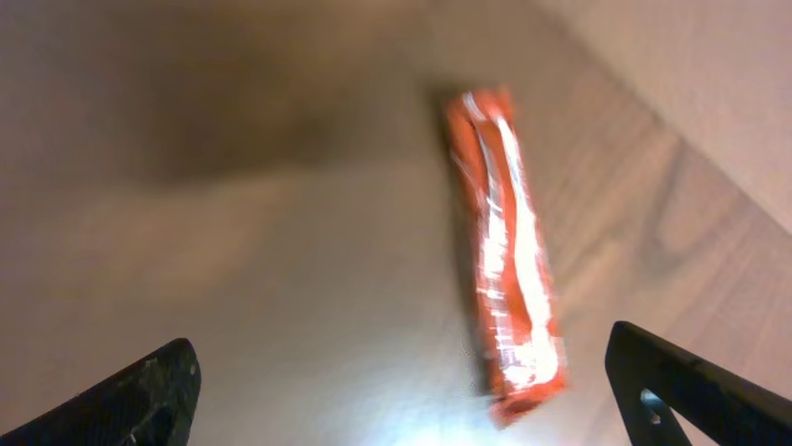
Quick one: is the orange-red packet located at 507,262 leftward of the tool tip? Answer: no
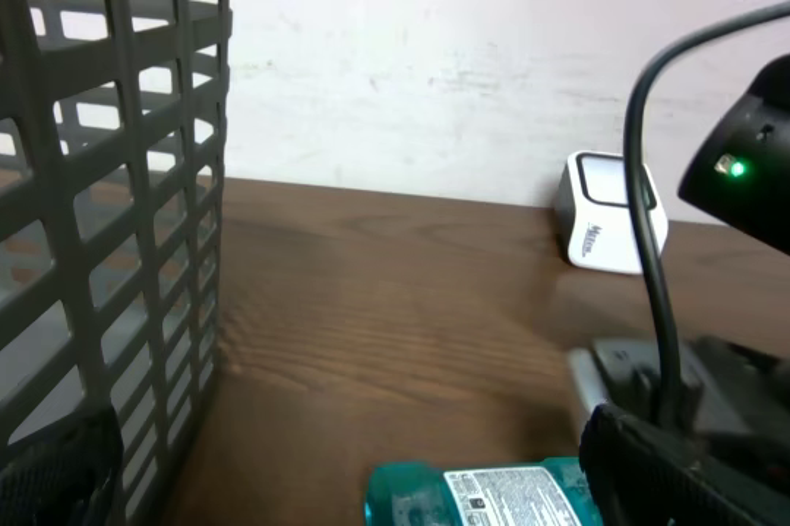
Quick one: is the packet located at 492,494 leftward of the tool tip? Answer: no
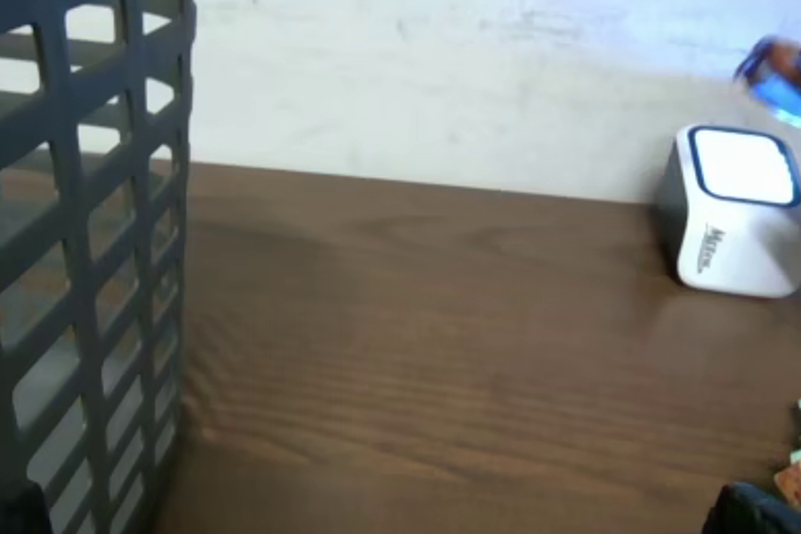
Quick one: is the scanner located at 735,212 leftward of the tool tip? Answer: no
